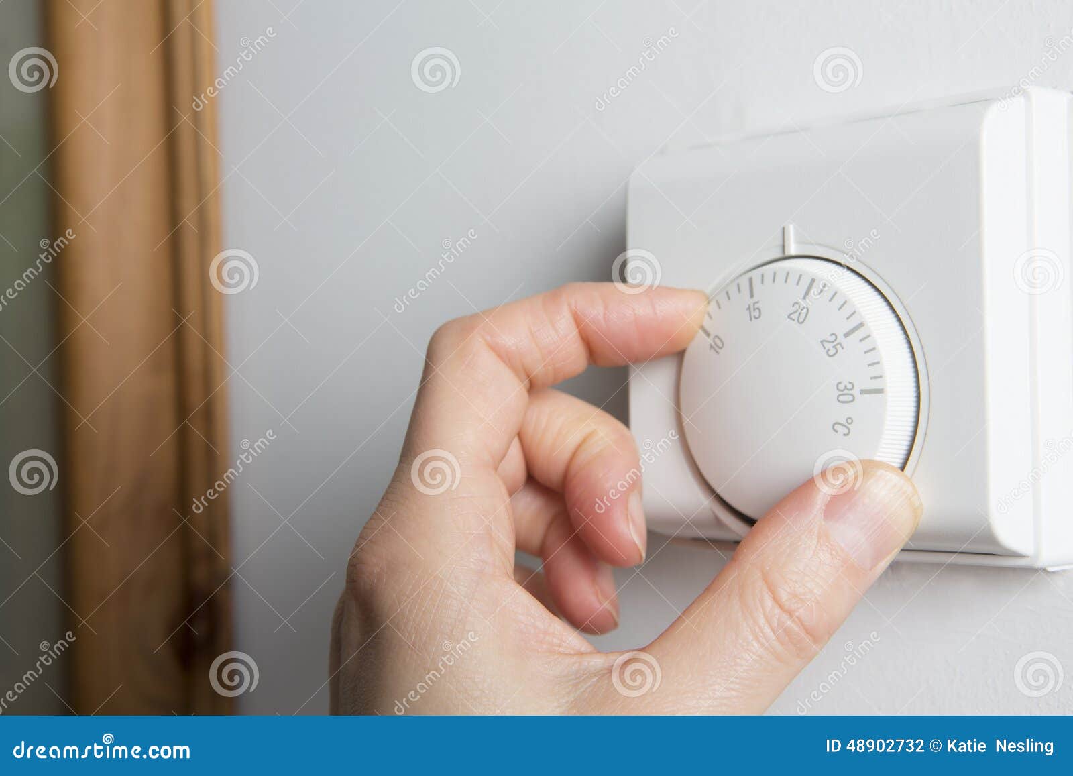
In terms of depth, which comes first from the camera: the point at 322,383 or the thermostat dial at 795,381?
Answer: Looks like the thermostat dial at 795,381.
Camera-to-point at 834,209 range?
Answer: Somewhere near 260 mm.
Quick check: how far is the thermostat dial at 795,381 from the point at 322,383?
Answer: I'd say 166 mm.
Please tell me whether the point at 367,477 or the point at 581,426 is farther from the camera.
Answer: The farther one is the point at 367,477.
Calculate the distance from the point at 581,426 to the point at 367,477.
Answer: roughly 85 mm
